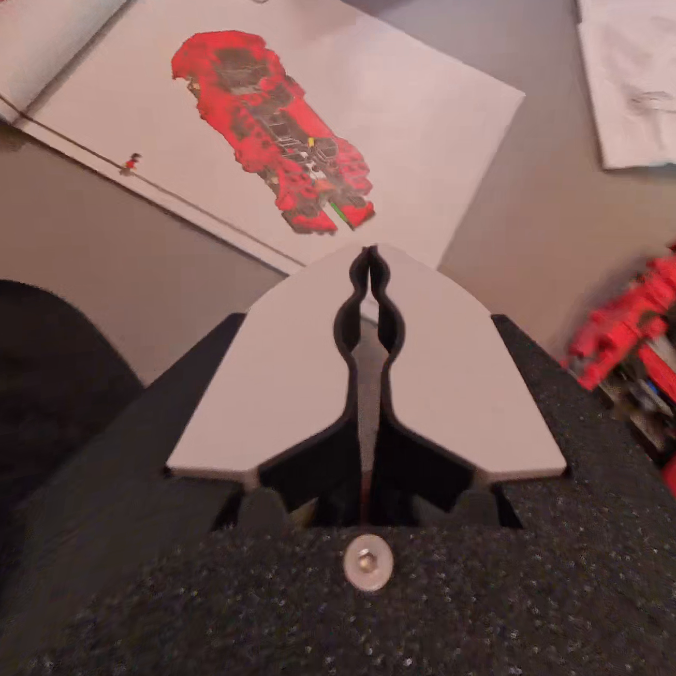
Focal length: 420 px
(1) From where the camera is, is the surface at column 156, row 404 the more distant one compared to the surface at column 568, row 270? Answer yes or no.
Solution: no
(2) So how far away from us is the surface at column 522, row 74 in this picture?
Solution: 17 cm
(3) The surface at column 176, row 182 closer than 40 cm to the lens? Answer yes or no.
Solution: yes
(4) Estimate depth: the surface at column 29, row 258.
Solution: 18 cm
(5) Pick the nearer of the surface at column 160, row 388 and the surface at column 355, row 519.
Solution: the surface at column 160, row 388
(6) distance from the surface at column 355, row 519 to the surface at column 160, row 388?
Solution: 12 cm
